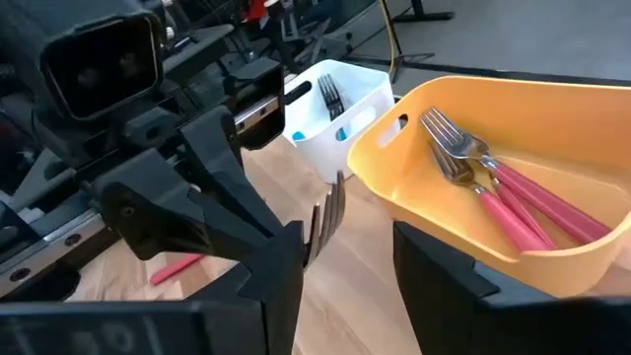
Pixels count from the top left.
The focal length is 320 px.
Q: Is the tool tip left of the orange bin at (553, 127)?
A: Yes
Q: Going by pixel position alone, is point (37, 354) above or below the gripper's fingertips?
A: Below
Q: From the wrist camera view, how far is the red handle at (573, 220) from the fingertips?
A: Roughly 20.3 cm
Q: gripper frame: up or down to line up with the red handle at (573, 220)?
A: Down
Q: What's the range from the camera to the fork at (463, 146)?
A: Roughly 31.5 cm
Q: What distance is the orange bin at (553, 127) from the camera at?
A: Roughly 26.1 cm
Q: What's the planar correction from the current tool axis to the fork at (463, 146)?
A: 12.9 cm to the right and 2.6 cm down
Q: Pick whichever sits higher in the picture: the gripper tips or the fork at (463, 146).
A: The fork at (463, 146)
